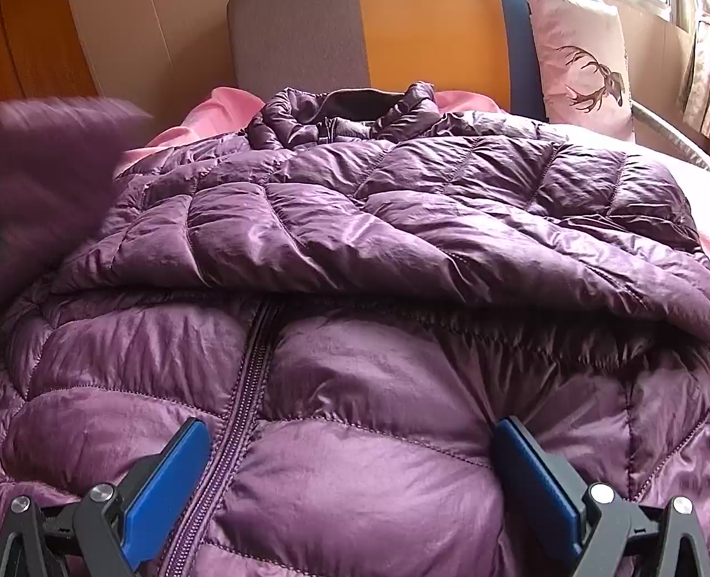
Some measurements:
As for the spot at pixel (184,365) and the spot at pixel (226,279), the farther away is the spot at pixel (226,279).
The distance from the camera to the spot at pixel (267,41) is 74.5 centimeters.
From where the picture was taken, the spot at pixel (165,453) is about 7.4 centimeters away.
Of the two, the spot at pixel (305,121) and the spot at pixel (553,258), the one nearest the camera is the spot at pixel (553,258).
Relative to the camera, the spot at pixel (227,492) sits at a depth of 7.9 centimeters.
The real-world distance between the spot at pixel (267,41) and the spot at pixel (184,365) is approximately 98.1 centimeters.
